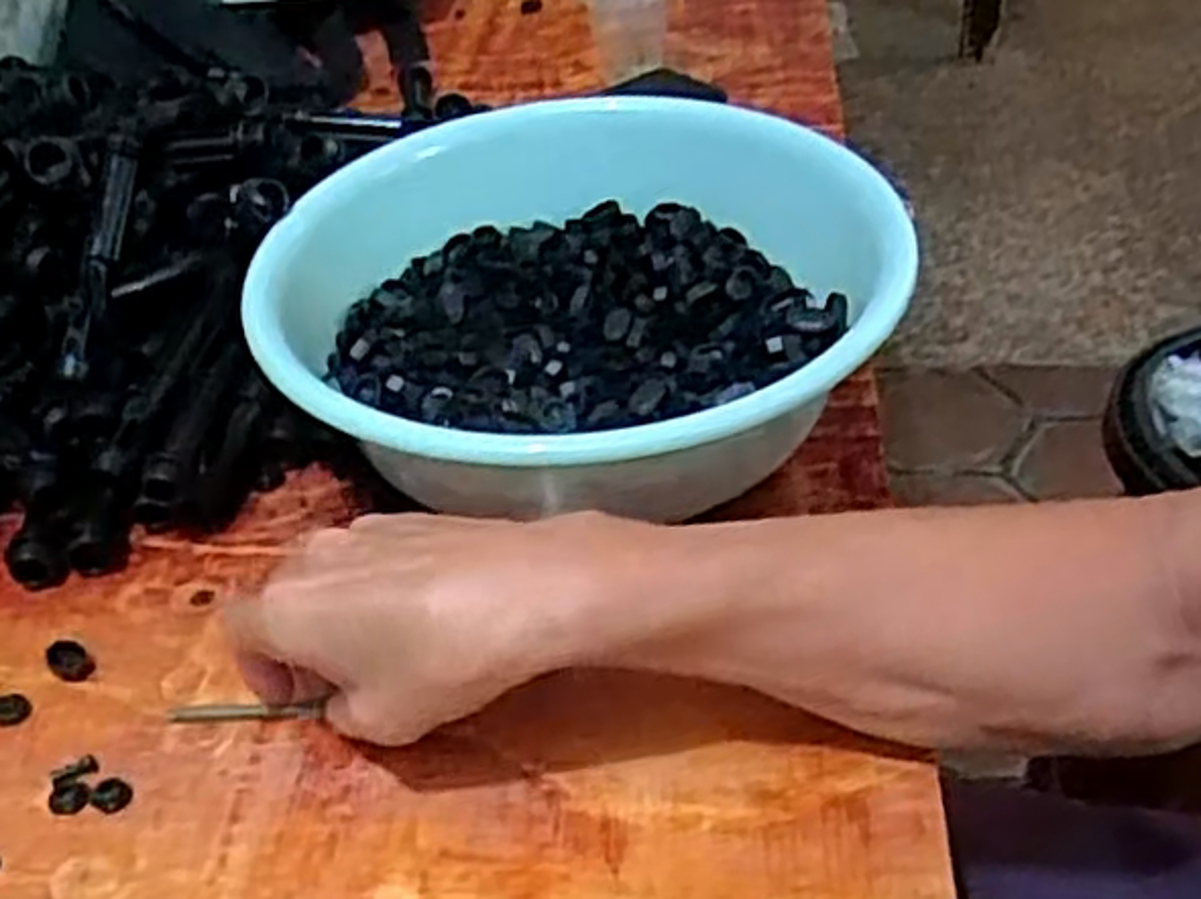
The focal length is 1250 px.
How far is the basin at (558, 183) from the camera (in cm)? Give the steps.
Opposite edges: (241, 309), (909, 309)
Real size ≈ 32.3 cm
Size in the image = 909 − 241 = 668 px
Distance = focal length × real size ÷ size in the image = 1250 × 32.3 ÷ 668 = 60.4 cm
